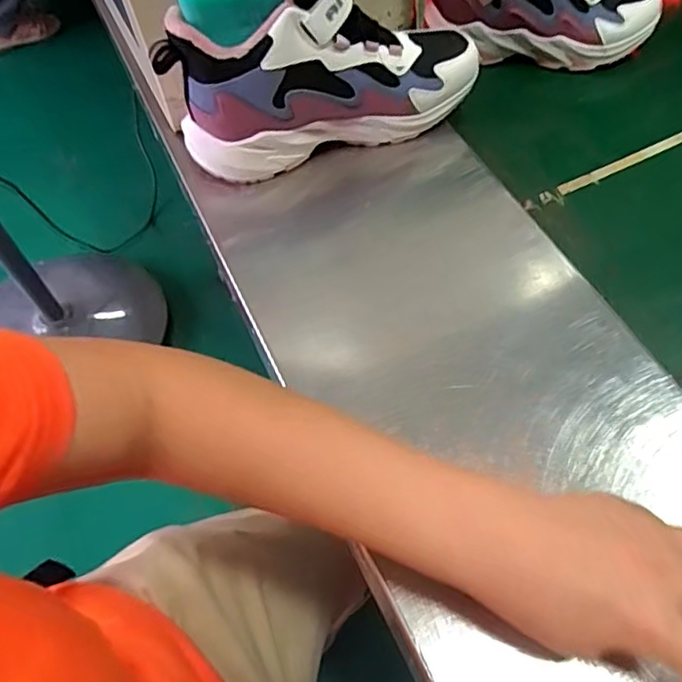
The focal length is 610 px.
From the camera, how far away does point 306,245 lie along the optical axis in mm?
606

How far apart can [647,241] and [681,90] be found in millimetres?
273

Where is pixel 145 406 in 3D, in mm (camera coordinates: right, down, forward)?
(-90, 30, 298)

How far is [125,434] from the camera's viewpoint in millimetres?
301

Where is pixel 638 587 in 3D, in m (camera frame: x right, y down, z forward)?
(0.133, 0.109, 0.258)

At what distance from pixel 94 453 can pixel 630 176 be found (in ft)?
1.64

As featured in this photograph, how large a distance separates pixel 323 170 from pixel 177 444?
31.6 centimetres

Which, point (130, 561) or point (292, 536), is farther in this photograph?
point (292, 536)

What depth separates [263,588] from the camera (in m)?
0.54

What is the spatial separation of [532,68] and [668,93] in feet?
0.53

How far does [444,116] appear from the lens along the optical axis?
0.53 meters

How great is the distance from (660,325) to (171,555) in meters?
0.44

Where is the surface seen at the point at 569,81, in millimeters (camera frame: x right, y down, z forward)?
(252, -284, 637)

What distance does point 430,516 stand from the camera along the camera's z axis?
285 mm

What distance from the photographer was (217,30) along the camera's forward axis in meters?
0.44

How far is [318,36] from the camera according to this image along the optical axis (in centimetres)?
44.2

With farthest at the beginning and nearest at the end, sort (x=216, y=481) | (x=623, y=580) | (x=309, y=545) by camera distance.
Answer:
(x=309, y=545) → (x=216, y=481) → (x=623, y=580)

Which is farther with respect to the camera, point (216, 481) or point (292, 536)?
point (292, 536)

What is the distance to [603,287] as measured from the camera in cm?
47.2

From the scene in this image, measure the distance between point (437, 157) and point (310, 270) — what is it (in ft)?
0.56

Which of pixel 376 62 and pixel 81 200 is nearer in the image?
pixel 376 62

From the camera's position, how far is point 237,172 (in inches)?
19.97

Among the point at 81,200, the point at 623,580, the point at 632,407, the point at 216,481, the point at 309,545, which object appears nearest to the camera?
the point at 623,580
